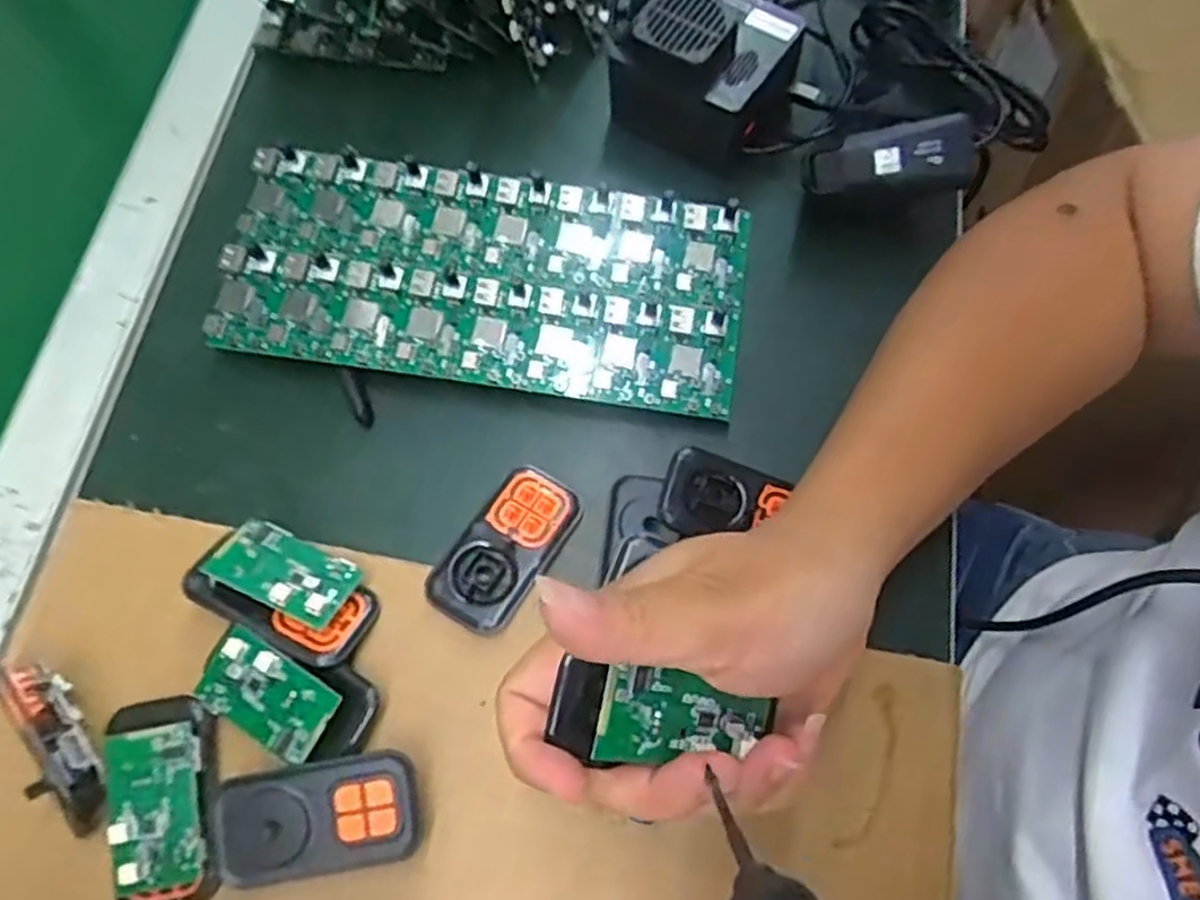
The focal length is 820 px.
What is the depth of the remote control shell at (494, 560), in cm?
35.9
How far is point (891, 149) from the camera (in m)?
0.376
